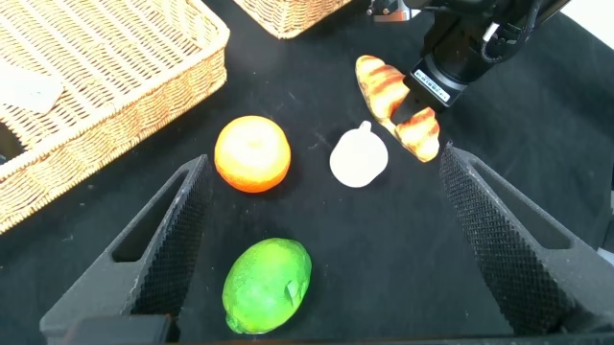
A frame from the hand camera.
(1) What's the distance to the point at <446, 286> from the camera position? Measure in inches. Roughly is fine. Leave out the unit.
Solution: 13
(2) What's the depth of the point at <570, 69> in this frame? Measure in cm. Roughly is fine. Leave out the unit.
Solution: 52
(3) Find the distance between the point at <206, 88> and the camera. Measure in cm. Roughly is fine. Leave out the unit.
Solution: 34
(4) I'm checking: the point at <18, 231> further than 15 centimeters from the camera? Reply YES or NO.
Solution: YES
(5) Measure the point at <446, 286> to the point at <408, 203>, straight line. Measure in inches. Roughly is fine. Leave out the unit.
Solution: 4
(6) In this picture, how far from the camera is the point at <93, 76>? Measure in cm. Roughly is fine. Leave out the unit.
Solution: 33
